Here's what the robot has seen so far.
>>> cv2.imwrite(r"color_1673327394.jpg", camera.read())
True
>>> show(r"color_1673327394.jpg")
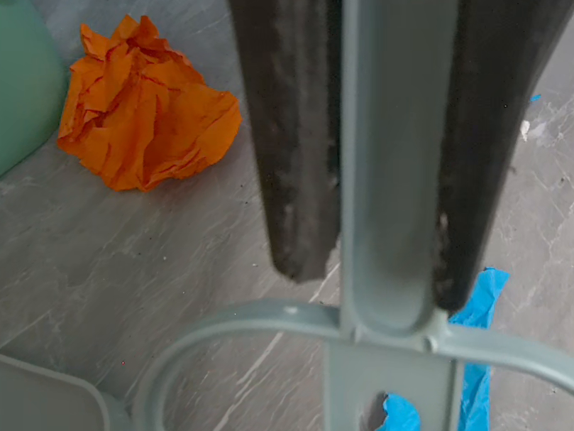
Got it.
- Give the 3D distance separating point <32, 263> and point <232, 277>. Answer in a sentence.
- I'd say 11.7 cm.
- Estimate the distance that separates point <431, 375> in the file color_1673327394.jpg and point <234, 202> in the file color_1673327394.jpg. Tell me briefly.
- roughly 23.4 cm
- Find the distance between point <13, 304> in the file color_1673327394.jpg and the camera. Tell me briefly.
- Roughly 31.9 cm from the viewpoint.
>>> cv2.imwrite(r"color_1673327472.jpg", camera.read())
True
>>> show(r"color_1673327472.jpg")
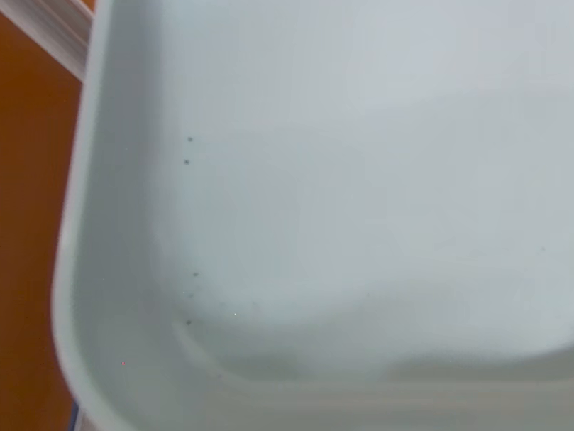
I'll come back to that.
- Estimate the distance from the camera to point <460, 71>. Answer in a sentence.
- The camera is 10.7 cm from point <460, 71>.
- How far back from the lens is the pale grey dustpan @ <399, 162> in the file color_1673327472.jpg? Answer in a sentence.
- The camera is 10.8 cm from the pale grey dustpan @ <399, 162> in the file color_1673327472.jpg.
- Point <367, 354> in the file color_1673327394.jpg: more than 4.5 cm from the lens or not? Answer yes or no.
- Yes.
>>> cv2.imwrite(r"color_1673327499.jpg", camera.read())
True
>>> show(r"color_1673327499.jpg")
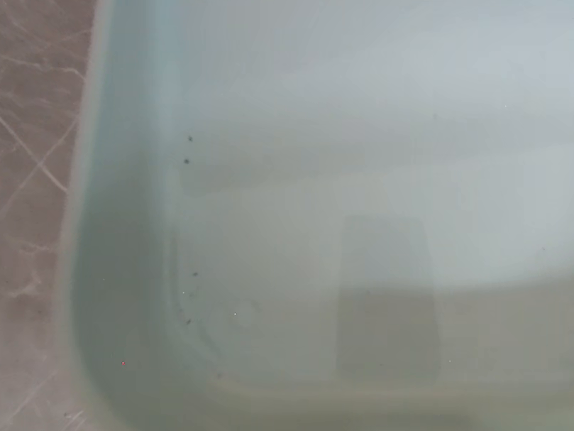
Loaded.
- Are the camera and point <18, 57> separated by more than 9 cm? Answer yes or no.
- Yes.
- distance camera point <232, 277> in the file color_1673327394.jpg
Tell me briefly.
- Close to 29.0 cm.
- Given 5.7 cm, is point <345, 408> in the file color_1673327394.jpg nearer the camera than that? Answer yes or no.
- No.
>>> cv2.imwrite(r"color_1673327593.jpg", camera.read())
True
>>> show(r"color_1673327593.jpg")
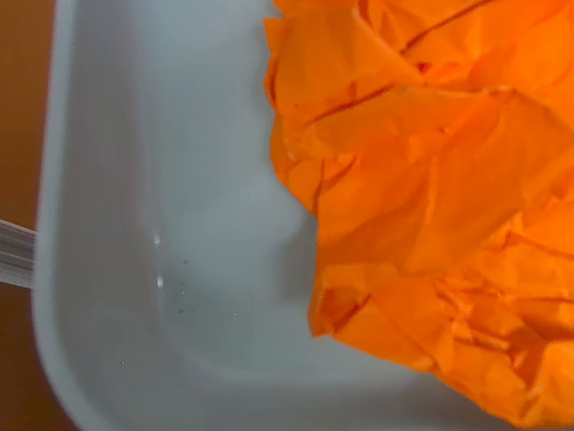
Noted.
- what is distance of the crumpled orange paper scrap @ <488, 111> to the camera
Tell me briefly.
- Roughly 7.4 cm.
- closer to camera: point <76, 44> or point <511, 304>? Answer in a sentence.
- Point <511, 304> is closer.
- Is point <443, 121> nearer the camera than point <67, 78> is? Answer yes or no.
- Yes.
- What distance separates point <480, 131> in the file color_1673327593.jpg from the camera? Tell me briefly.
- Roughly 7.4 cm.
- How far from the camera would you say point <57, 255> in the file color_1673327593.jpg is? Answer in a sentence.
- That's 9.3 cm.
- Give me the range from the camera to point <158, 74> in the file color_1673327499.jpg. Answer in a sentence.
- Its depth is about 11.8 cm.
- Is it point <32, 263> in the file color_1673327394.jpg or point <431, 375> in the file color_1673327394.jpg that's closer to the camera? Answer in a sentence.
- Point <431, 375> in the file color_1673327394.jpg sits closer.
